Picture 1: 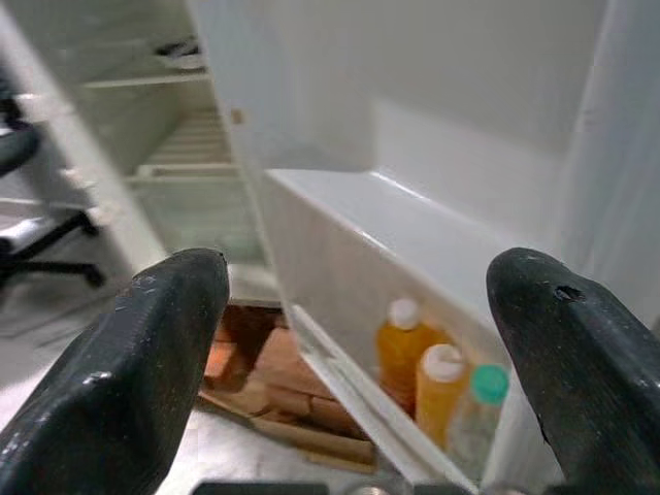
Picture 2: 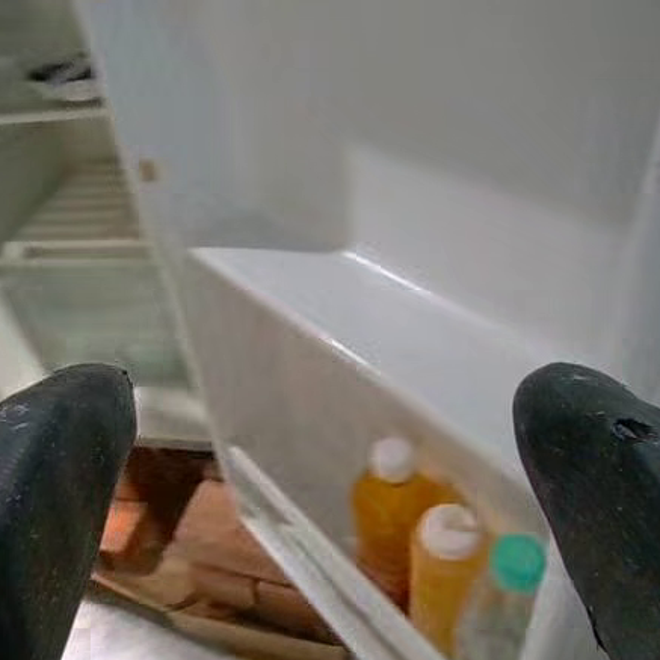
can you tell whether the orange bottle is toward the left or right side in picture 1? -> Right.
